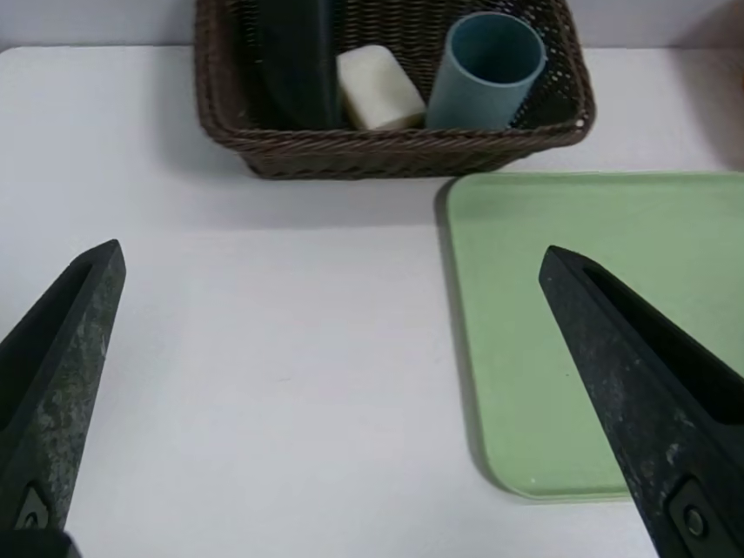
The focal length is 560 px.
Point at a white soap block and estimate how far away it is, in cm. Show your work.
Location: (383, 99)
Edges: (344, 99), (410, 80)
Span in the image = √((410 - 344)² + (99 - 80)²) = 69 px
True span ≈ 6.1 cm
Distance from the camera = focal length · true span / span in the image = 560 · 6.1 / 69 = 49.5 cm
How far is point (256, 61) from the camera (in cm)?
53.0
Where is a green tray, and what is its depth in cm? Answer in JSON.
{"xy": [723, 245], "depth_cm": 48.0}
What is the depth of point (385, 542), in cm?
37.9
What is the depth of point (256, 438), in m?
0.41
